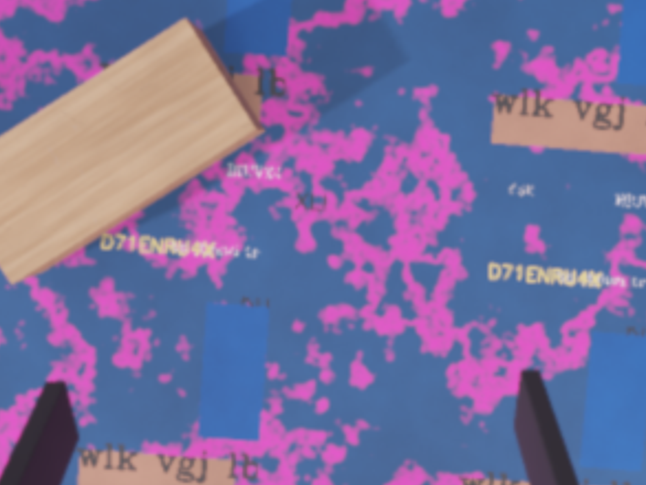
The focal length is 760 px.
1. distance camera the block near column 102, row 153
27.9cm from the camera.
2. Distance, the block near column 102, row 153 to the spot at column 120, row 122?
About 1.3cm.
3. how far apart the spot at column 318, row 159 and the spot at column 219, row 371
It's about 9.6cm.
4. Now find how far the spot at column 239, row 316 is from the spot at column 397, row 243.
Approximately 7.1cm.
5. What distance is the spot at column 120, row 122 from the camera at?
Estimated at 27.7cm.
